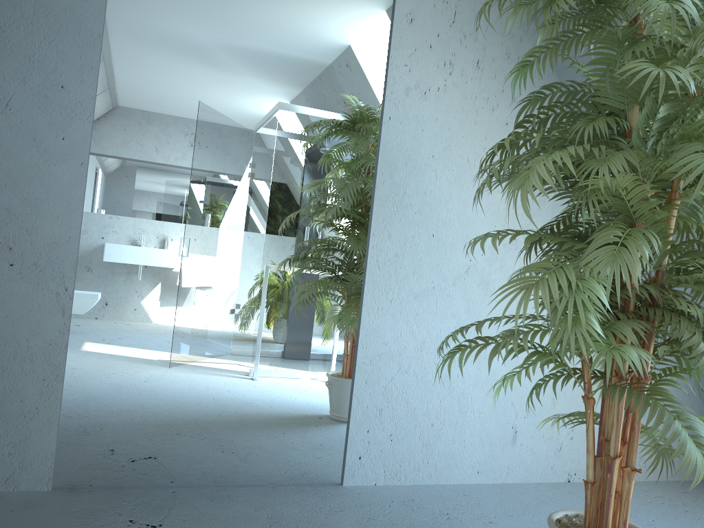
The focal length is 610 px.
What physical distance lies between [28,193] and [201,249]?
62cm

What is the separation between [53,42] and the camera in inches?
83.6

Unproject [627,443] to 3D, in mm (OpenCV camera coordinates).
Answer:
(751, 490, 1663)

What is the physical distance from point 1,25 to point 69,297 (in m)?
0.95

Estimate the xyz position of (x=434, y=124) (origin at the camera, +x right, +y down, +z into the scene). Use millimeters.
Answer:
(353, -600, 2616)

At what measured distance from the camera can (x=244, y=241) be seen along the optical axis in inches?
93.6

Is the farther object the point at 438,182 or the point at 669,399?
the point at 438,182

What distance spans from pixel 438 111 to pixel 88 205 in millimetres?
1460

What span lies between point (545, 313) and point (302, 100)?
1.46 metres

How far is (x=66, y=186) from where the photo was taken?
2149 mm

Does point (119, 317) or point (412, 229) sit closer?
point (119, 317)

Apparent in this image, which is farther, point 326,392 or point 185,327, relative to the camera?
point 326,392

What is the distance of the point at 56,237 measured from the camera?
2144 millimetres

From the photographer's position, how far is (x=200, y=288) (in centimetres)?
233

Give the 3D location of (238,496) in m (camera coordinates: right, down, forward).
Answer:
(-0.42, 0.87, 2.29)

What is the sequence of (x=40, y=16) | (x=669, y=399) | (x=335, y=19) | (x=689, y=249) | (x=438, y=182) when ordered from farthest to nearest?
(x=438, y=182)
(x=335, y=19)
(x=40, y=16)
(x=689, y=249)
(x=669, y=399)

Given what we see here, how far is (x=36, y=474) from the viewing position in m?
2.14

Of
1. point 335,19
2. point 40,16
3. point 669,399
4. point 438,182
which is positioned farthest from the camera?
point 438,182

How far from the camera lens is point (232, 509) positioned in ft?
7.10

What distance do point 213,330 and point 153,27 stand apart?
115cm

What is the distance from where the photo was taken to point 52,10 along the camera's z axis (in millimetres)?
2120

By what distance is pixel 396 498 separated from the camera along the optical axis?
2.44 metres

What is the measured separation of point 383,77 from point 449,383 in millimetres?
1346
